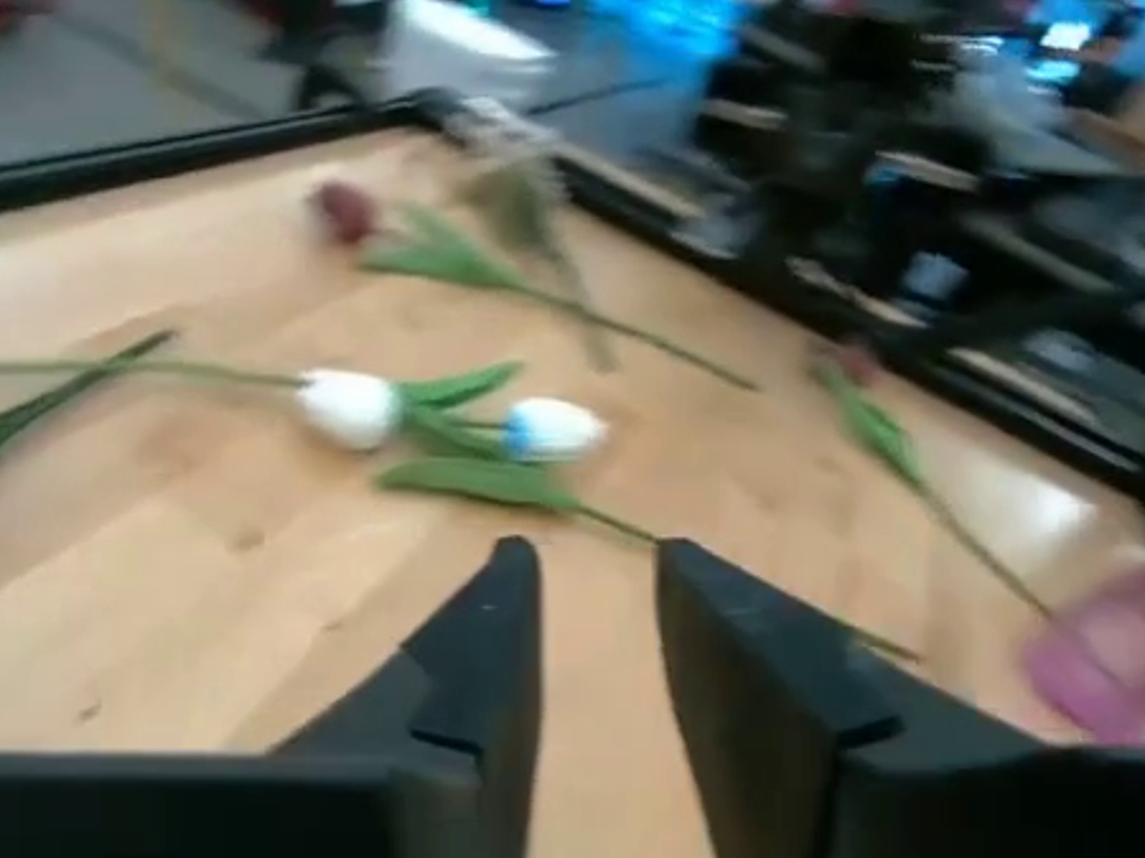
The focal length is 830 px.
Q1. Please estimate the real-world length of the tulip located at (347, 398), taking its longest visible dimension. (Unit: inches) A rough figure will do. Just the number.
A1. 2

